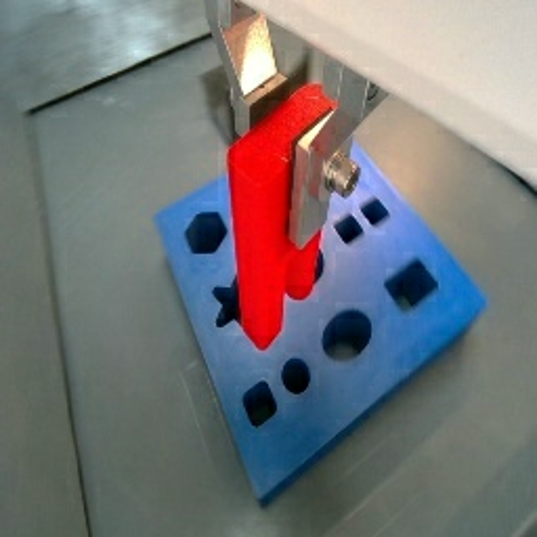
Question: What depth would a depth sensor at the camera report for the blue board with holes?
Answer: 286 mm.

